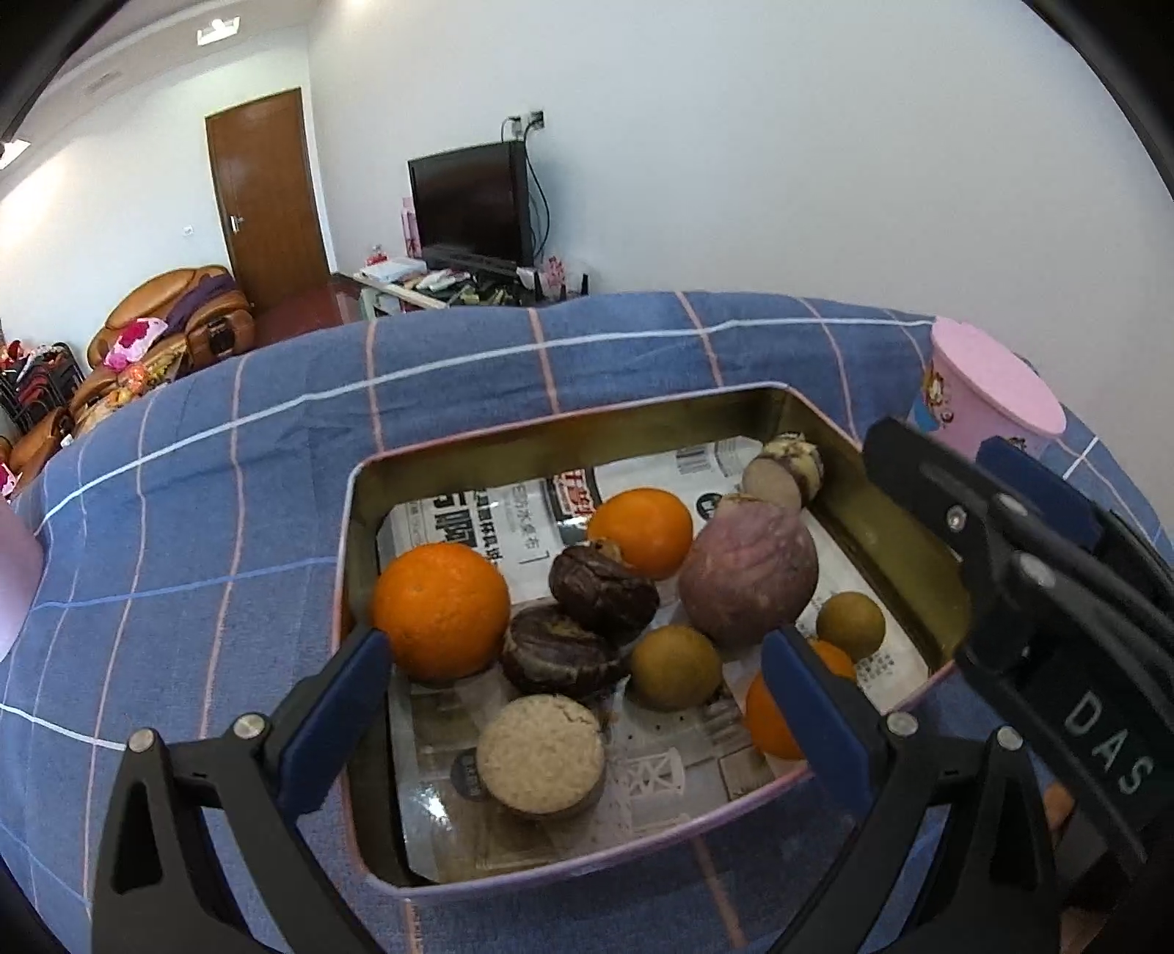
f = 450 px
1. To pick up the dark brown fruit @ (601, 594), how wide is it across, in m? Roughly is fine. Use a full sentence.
From the image, the width of the dark brown fruit @ (601, 594) is estimated at 0.02 metres.
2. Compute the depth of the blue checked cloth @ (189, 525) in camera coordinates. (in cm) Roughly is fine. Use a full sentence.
In camera coordinates, the blue checked cloth @ (189, 525) has a depth of 19 centimetres.
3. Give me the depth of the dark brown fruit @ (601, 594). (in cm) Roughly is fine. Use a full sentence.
The camera is separated from the dark brown fruit @ (601, 594) by 13 centimetres.
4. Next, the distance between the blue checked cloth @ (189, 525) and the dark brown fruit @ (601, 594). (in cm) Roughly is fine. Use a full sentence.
A string stretched from the blue checked cloth @ (189, 525) to the dark brown fruit @ (601, 594) would measure 24 centimetres.
